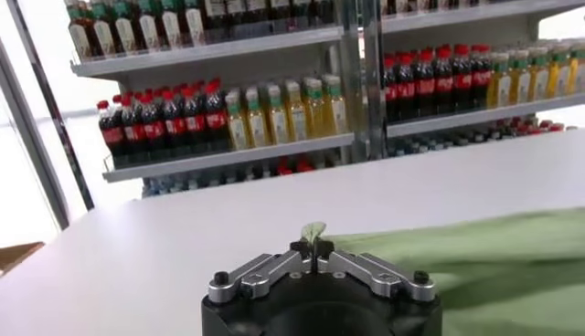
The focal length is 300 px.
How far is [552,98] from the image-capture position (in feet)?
3.68

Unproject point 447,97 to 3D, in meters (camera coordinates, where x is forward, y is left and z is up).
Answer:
(1.092, -0.565, 0.276)

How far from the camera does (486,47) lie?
1.05 meters

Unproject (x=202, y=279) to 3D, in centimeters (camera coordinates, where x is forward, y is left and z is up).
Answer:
(31.0, 9.3, -11.0)

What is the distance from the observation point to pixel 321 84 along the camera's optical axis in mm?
1052

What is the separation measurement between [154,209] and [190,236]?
0.450ft

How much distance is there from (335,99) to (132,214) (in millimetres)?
774

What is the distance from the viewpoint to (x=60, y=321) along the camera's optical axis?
0.920 ft

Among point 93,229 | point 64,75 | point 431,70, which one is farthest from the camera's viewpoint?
point 64,75

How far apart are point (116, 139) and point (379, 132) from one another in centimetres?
88.1

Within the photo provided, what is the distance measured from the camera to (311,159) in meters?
1.29

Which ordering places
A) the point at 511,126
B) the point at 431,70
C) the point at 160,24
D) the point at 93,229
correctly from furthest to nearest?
the point at 511,126
the point at 431,70
the point at 160,24
the point at 93,229

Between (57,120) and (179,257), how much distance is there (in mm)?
824

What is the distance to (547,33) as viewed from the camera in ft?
4.62

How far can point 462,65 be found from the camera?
3.498 feet

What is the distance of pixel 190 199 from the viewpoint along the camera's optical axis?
51.1 cm

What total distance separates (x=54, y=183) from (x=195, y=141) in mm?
1196

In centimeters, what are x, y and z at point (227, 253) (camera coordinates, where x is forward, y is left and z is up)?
(34.8, 7.5, -9.3)

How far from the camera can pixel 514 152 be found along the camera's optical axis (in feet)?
1.67

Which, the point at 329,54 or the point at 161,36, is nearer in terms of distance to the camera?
the point at 161,36

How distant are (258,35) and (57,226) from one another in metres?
1.71

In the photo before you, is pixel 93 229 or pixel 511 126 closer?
pixel 93 229

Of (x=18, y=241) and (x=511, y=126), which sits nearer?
(x=511, y=126)
